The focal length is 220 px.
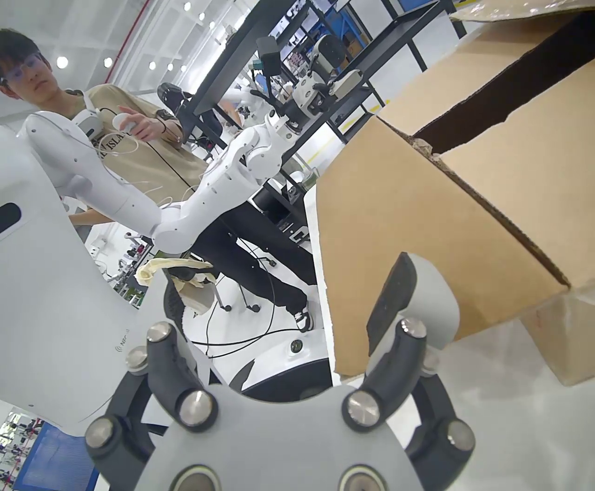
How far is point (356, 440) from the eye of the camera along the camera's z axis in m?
0.052

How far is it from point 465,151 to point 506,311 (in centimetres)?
10.9

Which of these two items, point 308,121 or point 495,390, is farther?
point 308,121

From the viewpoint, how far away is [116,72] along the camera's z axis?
4.150m

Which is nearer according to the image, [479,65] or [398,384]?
[398,384]

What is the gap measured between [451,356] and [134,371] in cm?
27.6

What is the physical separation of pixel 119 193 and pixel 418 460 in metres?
0.633

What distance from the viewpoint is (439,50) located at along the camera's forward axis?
189.1 cm

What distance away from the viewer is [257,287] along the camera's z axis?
3.592 feet

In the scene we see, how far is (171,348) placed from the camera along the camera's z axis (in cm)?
7.5

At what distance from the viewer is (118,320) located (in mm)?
348

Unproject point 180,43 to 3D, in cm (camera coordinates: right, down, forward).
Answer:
(-221.0, -433.6, 432.0)

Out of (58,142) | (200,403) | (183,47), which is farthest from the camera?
(183,47)

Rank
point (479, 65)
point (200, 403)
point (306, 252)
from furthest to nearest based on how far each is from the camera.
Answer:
point (306, 252), point (479, 65), point (200, 403)

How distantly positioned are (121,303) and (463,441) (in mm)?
448

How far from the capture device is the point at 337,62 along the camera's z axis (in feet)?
1.320

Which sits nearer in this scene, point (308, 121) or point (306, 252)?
point (308, 121)

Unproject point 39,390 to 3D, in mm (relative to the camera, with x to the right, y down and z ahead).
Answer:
(-324, 180, 275)

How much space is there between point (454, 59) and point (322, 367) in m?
0.702

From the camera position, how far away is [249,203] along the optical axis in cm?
104.3

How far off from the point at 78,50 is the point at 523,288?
6.075 meters

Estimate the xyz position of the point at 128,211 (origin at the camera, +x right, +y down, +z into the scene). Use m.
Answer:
(-0.375, -0.093, 0.527)

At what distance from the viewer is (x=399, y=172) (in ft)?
0.612
